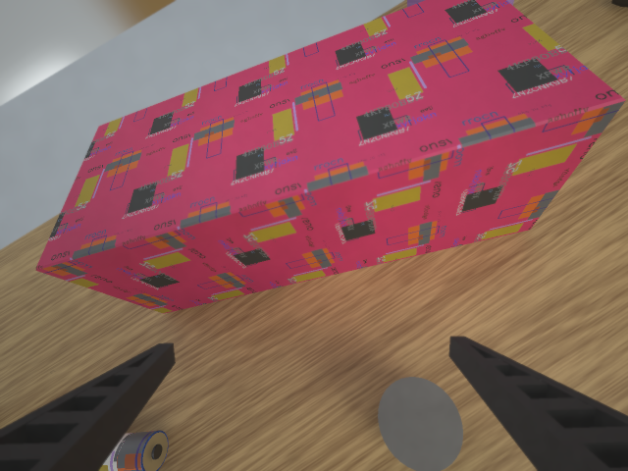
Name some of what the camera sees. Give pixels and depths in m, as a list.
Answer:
- cap (420,424): 0.103 m
- box (333,159): 0.108 m
- battery (138,452): 0.137 m

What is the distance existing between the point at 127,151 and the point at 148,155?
0.063ft

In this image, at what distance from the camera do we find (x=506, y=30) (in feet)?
0.378

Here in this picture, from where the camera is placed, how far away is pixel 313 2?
229.9cm

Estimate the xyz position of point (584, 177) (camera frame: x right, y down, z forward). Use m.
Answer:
(0.154, -0.033, 0.159)

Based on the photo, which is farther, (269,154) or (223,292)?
(223,292)

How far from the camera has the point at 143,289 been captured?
158mm

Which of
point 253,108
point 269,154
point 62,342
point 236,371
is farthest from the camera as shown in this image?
point 62,342

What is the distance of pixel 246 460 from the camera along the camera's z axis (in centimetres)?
13.9

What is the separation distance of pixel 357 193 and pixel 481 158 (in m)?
0.045

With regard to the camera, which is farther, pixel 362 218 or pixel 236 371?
pixel 236 371

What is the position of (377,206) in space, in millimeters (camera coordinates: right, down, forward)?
(27, -12, 117)

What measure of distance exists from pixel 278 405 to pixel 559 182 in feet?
0.553

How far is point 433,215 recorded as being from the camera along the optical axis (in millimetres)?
128

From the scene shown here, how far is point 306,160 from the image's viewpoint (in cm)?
11.1

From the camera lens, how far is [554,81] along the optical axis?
96mm

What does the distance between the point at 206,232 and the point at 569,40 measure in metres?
0.295

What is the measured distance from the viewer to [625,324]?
12.3 cm
